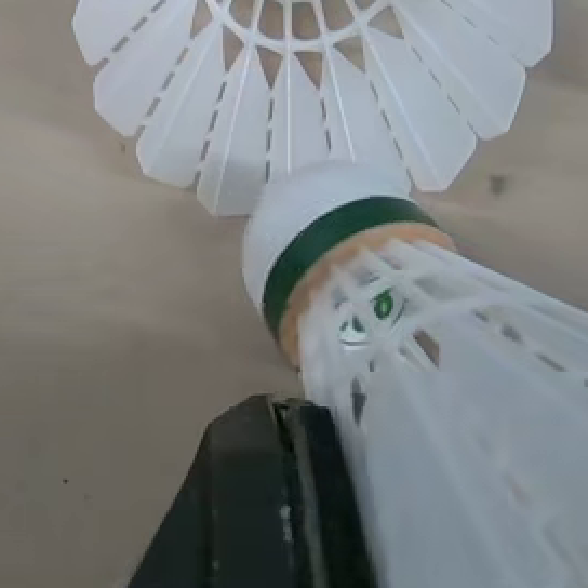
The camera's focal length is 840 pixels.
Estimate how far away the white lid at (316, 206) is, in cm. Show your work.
Real size: about 2.4 cm
Endpoints: (242, 261), (371, 166)
Size in the image = sqrt((371 - 242)^2 + (261 - 166)^2) = 160 px
Distance from the camera = focal length * real size / size in the image = 840 * 2.4 / 160 = 12.6 cm
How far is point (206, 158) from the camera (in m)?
0.130
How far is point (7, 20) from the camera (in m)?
0.145
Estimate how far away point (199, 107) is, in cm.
13.2
